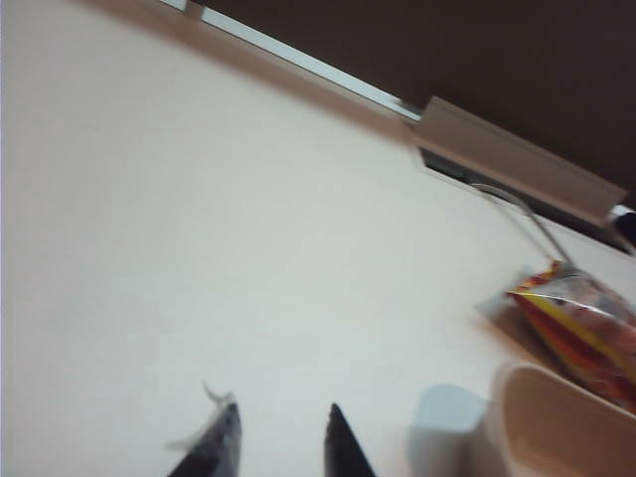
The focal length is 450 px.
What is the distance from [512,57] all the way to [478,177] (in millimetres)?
155

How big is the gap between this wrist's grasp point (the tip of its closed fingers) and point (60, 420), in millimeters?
135

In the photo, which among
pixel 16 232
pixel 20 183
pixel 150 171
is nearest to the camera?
pixel 16 232

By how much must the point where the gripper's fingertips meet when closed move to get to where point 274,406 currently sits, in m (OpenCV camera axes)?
(-0.017, 0.047, 0.135)

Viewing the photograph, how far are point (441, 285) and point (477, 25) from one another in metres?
0.36

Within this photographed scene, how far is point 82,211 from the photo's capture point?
0.866 ft

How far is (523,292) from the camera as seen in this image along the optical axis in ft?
1.18

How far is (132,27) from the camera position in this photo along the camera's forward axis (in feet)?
1.54

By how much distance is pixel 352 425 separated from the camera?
0.797ft

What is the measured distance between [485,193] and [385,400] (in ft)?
1.28

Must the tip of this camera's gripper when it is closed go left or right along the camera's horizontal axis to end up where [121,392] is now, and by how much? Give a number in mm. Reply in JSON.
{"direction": "left", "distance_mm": 81}

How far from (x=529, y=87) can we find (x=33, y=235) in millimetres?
597

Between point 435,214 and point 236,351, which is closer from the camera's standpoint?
point 236,351

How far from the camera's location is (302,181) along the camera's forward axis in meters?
0.40

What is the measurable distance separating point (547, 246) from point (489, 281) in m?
0.17

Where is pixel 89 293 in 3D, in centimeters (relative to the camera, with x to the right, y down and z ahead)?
(-11.9, 2.7, 22.8)

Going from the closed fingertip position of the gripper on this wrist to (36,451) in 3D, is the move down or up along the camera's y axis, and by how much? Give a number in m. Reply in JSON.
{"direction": "down", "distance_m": 0.042}

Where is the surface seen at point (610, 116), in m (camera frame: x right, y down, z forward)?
(0.398, -0.173, 0.635)

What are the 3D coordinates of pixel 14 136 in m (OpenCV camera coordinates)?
(-0.194, -0.064, 0.281)

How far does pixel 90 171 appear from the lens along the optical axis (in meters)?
0.29

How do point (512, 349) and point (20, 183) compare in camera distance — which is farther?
point (512, 349)

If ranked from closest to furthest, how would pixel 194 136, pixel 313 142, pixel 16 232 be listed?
1. pixel 16 232
2. pixel 194 136
3. pixel 313 142

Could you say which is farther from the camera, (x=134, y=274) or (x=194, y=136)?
(x=194, y=136)

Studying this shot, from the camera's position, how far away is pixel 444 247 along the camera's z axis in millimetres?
427

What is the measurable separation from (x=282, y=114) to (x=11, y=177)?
275mm

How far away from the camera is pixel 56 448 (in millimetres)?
173

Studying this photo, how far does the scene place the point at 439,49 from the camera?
57.2 cm
